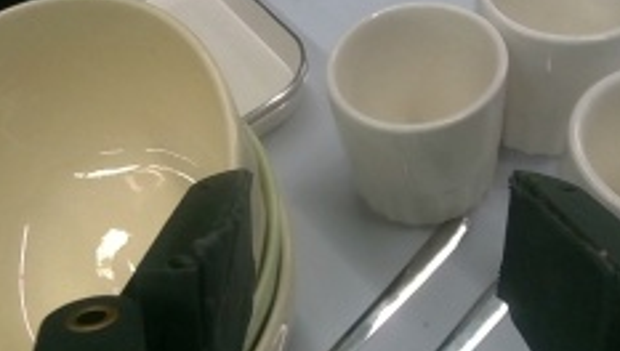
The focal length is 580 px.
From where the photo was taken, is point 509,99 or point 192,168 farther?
point 509,99

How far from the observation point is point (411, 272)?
228 millimetres

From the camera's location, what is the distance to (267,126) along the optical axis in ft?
0.90

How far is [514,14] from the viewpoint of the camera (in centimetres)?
23.2

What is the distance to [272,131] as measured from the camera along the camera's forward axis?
0.28 m

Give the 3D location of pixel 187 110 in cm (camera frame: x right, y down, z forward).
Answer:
(-3.6, -1.9, 17.4)

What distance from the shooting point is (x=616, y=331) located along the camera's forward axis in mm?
71

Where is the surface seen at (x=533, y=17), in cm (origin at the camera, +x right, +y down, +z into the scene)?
(9.3, -6.6, 23.7)

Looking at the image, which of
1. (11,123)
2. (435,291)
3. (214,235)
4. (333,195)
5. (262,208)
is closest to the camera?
(214,235)

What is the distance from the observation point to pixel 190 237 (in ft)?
0.26

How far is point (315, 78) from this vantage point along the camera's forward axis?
29.9 cm

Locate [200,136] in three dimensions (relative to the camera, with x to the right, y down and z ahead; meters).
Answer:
(-0.033, -0.012, 0.178)

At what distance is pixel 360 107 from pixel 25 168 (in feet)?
0.39

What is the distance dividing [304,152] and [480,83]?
0.299 ft

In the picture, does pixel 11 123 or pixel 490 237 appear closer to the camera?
pixel 11 123

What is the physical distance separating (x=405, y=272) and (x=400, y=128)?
70 millimetres

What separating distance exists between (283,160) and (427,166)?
0.296ft

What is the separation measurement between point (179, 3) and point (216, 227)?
0.955ft

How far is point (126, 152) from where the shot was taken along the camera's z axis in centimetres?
19.3

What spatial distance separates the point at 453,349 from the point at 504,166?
0.274 ft

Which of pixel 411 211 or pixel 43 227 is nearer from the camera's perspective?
pixel 43 227

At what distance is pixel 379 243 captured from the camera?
9.39 inches

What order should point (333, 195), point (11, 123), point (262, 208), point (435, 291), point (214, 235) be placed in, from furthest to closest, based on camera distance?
1. point (333, 195)
2. point (435, 291)
3. point (11, 123)
4. point (262, 208)
5. point (214, 235)
